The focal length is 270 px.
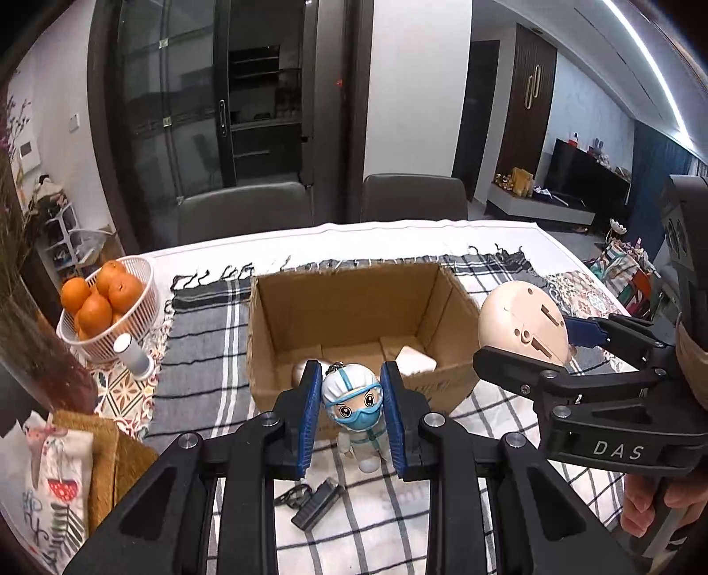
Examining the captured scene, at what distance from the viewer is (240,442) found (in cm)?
6.4

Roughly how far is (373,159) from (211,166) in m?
0.925

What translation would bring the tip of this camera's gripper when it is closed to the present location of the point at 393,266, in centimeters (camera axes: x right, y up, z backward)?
(5.0, 7.6, -18.9)

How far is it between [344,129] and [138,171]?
1273 mm

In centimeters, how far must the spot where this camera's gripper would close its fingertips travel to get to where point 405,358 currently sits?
24.4

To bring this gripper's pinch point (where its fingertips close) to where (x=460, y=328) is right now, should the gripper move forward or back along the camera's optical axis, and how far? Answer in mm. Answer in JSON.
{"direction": "forward", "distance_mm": 176}

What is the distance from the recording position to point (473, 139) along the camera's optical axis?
2.577 m

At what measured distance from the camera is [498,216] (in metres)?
2.489

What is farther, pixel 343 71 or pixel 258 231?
pixel 343 71

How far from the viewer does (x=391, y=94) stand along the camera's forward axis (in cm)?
112.5

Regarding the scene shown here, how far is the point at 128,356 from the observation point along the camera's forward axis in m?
0.304

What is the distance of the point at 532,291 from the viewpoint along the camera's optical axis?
0.138 m

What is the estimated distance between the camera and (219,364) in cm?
37.8

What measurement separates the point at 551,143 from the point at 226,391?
12.056ft

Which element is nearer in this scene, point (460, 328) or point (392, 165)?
point (460, 328)

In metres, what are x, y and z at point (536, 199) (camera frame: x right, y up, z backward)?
(1.970, 1.072, -2.244)

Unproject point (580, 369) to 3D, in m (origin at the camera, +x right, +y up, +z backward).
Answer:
(0.451, -0.134, -0.380)

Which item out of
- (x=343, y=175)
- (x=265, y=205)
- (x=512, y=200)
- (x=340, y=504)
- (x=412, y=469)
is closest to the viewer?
(x=412, y=469)

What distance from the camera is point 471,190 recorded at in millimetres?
2892

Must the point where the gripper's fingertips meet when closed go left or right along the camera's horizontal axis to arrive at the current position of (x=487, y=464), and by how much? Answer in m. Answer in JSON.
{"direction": "right", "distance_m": 0.039}

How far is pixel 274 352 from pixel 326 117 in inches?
59.77

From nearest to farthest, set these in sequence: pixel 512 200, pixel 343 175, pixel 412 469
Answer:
pixel 412 469 < pixel 343 175 < pixel 512 200

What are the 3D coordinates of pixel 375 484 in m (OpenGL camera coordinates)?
(0.028, -0.217, -0.267)

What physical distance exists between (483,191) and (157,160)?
307.7 cm

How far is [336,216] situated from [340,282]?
1621mm

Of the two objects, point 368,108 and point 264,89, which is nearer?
point 368,108

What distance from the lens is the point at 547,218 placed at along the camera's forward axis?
2.377 m
